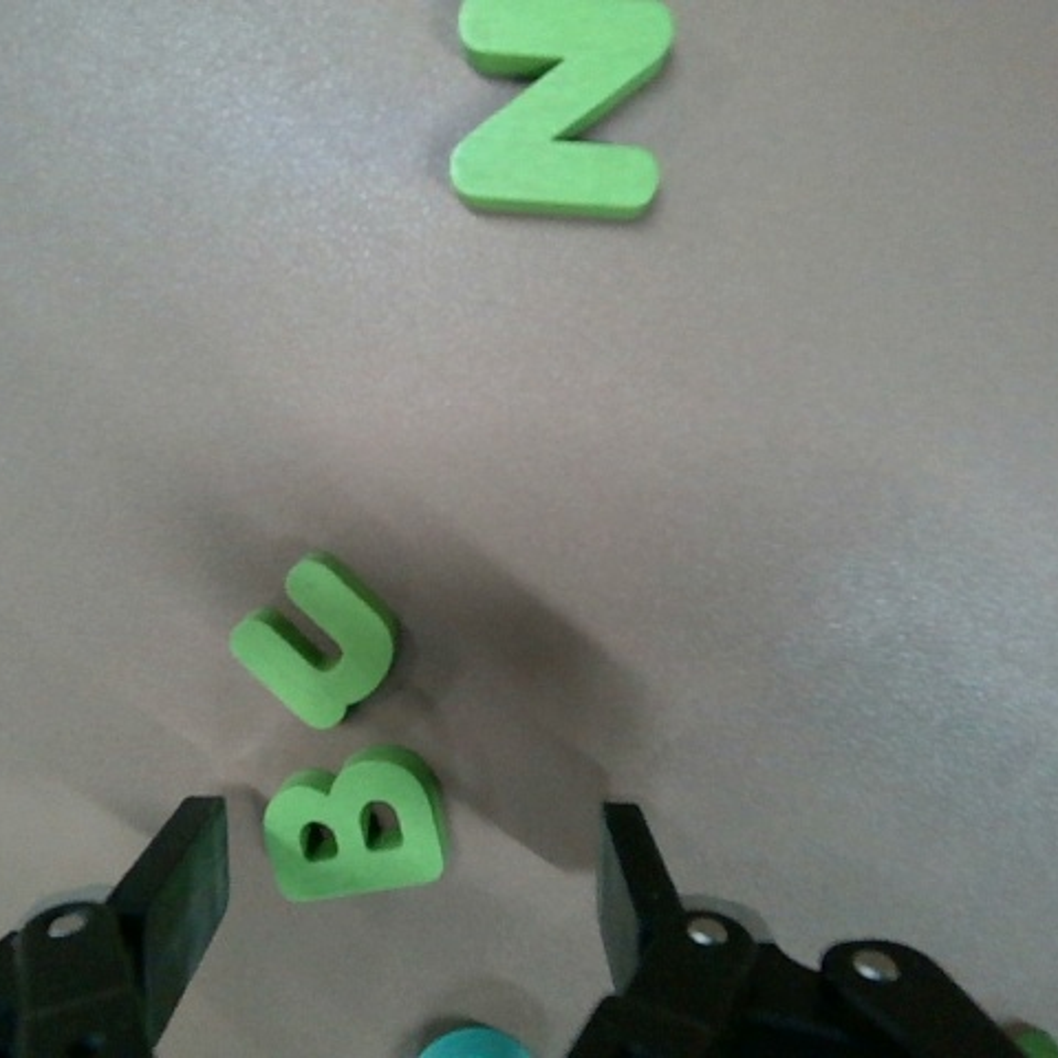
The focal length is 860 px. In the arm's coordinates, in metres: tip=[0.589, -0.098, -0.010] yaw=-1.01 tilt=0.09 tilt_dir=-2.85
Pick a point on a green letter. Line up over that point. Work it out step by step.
Green letter: at (594, 54)
Going straight down, the gripper lands at: (411, 861)
Gap right in the picture ~ 0.031 m
Gap up in the picture ~ 0.138 m
Picture right, in the arm's axes = (cos(yaw), sin(yaw)) = (cos(-1.01), sin(-1.01)) = (0.532, -0.847)
Picture up, in the arm's axes = (-sin(yaw), cos(yaw)) = (0.847, 0.532)
Move = gap right * picture right + gap up * picture up = 0.031 * (0.532, -0.847) + 0.138 * (0.847, 0.532) = (0.133, 0.047) m
Target = tip + move = (0.589, -0.098) + (0.133, 0.047) = (0.722, -0.051) m
Distance to move = sqrt(0.133**2 + 0.047**2) = 0.141 m
Already lined up (within 0.02 m)? 0.141 >= 0.02, so no
